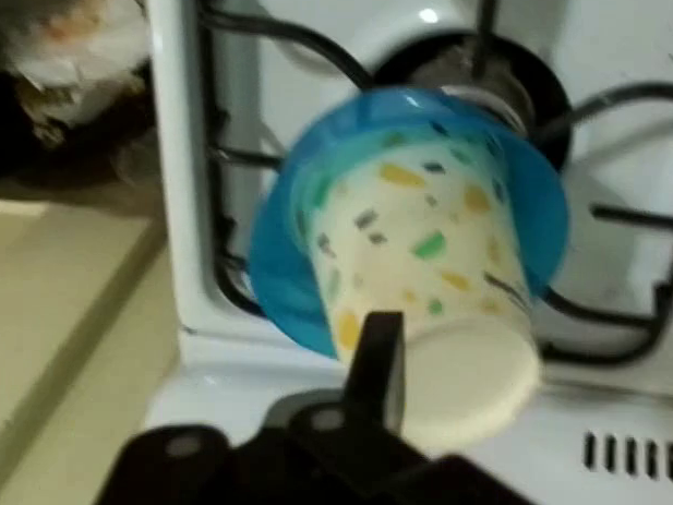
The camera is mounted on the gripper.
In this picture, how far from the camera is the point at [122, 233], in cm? Approx. 65.7 centimetres
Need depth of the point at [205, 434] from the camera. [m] Approx. 0.113 metres
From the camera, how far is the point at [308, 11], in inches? Approx. 13.7 inches
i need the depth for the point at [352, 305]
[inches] Approx. 9.8 inches
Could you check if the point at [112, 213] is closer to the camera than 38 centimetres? No
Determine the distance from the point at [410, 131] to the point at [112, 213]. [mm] Approx. 446 millimetres
